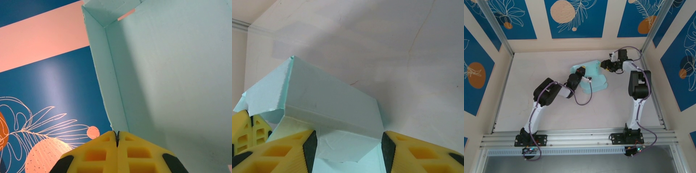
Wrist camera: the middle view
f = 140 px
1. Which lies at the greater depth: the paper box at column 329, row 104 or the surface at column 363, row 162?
The surface at column 363, row 162
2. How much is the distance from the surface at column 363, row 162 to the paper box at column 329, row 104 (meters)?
0.107 m
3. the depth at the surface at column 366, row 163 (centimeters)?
16.5 cm
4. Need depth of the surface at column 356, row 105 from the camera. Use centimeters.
12.5 cm
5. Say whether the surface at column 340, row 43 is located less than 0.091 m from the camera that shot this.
No
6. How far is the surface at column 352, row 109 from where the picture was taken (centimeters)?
11.9 cm
